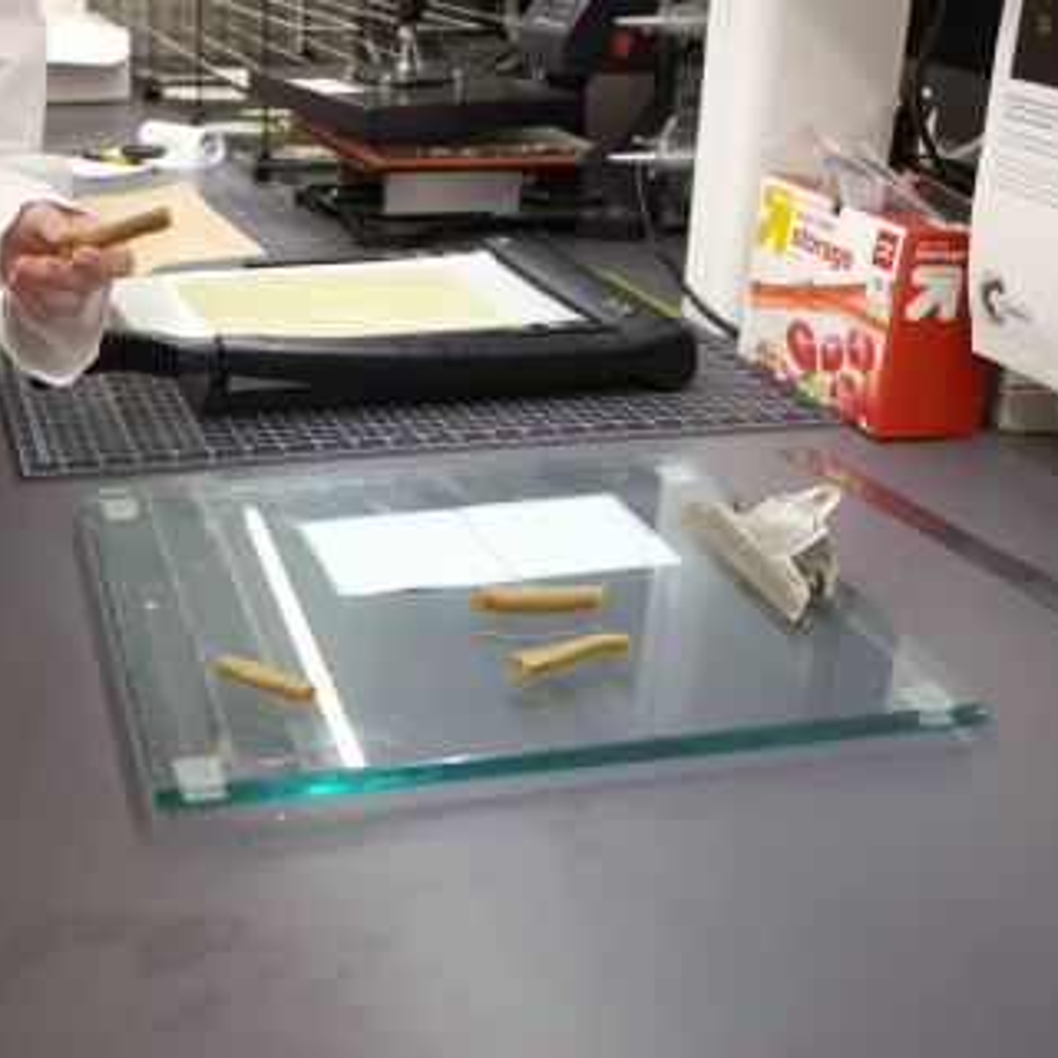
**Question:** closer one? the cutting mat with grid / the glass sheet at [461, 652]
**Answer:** The glass sheet.

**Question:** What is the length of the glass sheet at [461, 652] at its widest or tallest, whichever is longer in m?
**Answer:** Roughly 0.58 m.

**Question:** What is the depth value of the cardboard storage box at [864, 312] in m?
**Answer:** Roughly 1.96 m.

